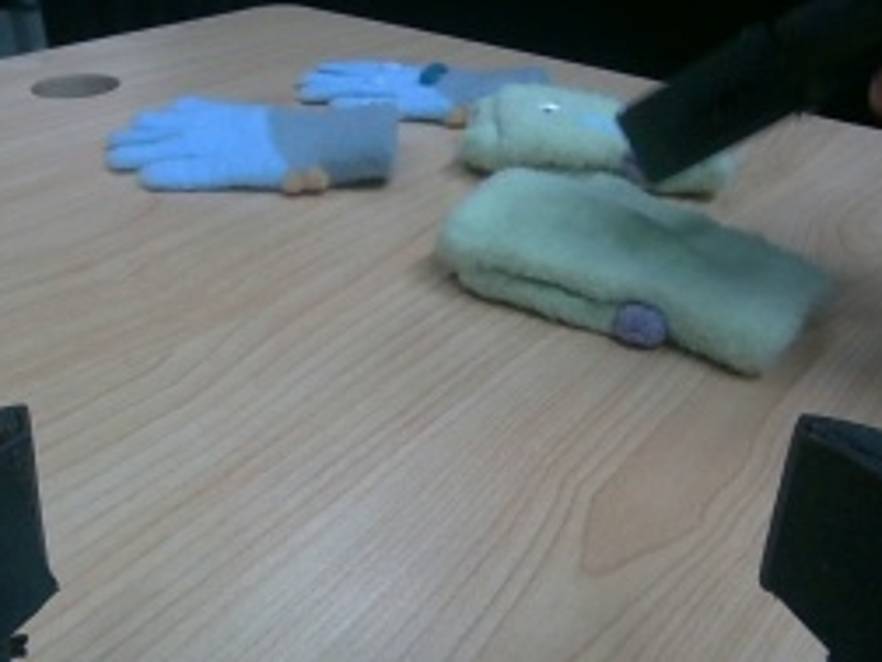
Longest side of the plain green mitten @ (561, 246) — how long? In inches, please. I'd put the plain green mitten @ (561, 246) at 4.2 in.
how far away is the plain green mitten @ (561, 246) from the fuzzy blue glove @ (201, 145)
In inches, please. Looks like 7.0 in.
